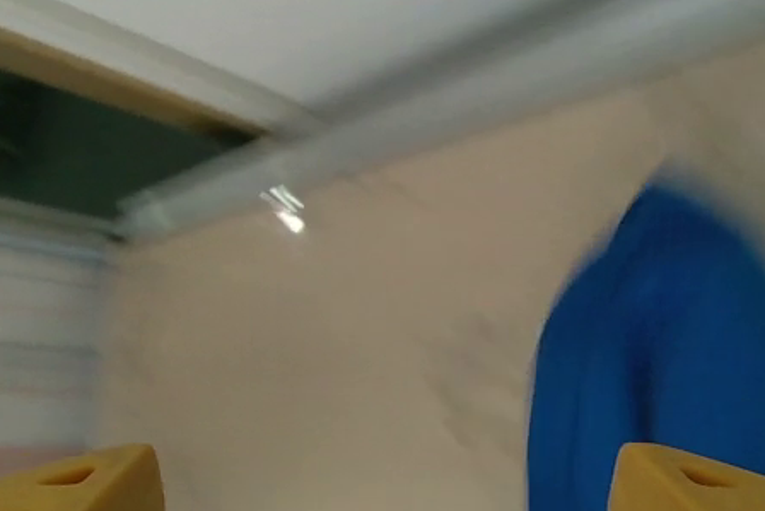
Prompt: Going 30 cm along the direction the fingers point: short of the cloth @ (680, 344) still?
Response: Nope.

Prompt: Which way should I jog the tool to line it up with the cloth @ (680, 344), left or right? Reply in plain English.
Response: Compared with the jaws, the cloth @ (680, 344) is off to the right.

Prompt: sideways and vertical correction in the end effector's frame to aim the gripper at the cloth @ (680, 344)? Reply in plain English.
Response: In the end effector's frame, pointing the fingers straight at the cloth @ (680, 344) calls for a shift of 12.1 cm right and 9.3 cm down.

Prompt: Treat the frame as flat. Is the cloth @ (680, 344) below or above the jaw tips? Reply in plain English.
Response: The cloth @ (680, 344) appears above the jaw tips in the frame.

